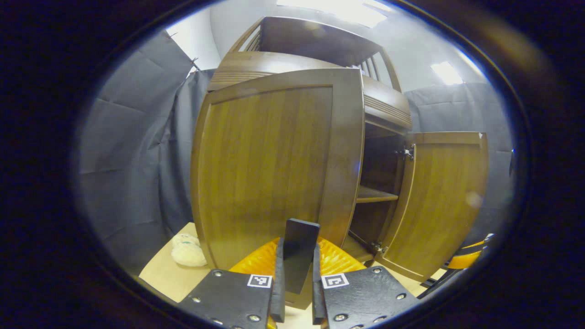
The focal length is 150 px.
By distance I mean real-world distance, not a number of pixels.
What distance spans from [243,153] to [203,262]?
633 mm

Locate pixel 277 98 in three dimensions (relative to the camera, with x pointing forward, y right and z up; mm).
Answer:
(167, -18, 98)

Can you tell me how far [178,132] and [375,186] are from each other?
4.963 ft

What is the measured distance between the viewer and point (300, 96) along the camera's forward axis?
0.157m

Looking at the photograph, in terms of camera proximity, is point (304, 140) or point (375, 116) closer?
point (304, 140)

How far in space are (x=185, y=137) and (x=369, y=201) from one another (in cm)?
139.7

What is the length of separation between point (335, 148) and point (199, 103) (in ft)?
4.957

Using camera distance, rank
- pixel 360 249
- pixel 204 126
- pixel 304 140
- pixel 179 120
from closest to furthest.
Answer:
pixel 304 140 → pixel 204 126 → pixel 360 249 → pixel 179 120

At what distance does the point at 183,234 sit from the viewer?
531 mm

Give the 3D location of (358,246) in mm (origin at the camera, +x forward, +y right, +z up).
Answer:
(522, 304, -414)

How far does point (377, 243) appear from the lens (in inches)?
16.77

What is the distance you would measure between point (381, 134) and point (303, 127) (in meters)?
0.474

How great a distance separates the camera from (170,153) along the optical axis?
938mm

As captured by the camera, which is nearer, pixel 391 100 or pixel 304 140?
pixel 304 140

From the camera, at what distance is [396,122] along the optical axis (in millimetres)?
362

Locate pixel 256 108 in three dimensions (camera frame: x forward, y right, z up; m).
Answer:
(0.179, -0.048, 0.089)

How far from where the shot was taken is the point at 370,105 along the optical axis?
35.6 cm

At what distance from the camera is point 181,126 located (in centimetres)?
100.4

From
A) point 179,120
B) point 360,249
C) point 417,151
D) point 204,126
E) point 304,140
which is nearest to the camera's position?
point 304,140

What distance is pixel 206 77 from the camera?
1.132 m

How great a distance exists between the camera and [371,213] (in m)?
0.546

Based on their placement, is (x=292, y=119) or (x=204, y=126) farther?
(x=204, y=126)

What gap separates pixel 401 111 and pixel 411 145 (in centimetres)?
13.7
